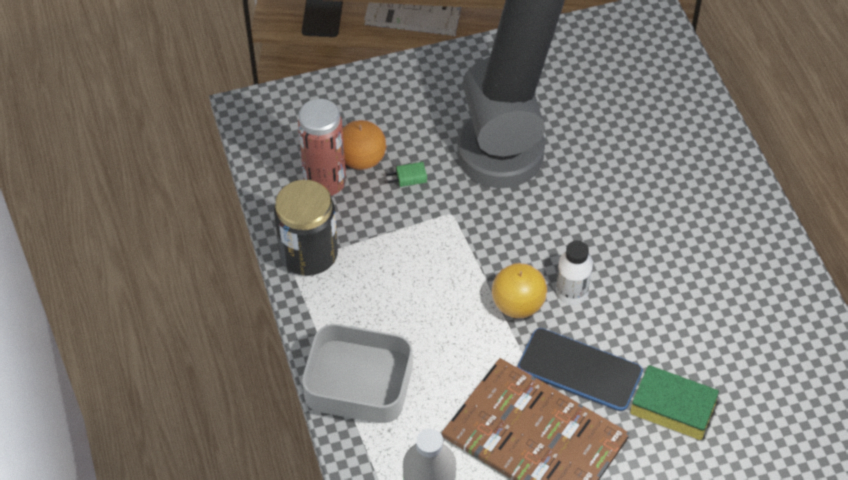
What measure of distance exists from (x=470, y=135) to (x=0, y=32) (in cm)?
166.8

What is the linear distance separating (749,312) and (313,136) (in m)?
0.631

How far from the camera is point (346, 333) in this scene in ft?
6.851

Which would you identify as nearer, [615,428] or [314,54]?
[615,428]

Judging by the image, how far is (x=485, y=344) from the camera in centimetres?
210.8

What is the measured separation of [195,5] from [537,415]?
6.124 ft

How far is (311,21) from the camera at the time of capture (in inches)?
125.68

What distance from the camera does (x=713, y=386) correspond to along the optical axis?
6.791ft

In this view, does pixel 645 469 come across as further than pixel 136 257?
No

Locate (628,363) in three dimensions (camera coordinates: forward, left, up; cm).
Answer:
(208.0, -26.7, -16.1)

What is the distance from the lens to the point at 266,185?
2264 millimetres

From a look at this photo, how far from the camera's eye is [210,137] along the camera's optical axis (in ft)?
11.091

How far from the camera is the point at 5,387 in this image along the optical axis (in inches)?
70.16

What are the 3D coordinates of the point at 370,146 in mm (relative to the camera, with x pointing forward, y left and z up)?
(2233, 75, 131)

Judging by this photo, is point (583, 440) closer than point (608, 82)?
Yes

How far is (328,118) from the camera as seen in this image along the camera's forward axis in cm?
213.7

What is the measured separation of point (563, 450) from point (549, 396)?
0.260 feet
